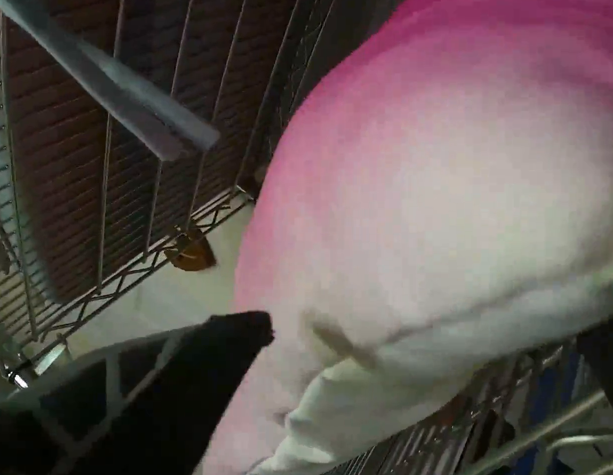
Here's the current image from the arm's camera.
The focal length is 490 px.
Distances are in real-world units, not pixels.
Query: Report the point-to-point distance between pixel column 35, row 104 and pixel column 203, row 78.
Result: 19.8 cm
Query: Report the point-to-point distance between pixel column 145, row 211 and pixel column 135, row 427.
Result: 57.9 cm
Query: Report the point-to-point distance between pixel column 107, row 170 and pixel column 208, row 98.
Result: 14.1 cm
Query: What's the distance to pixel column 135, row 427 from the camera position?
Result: 8.2 cm
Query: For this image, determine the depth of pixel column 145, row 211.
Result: 63.1 cm
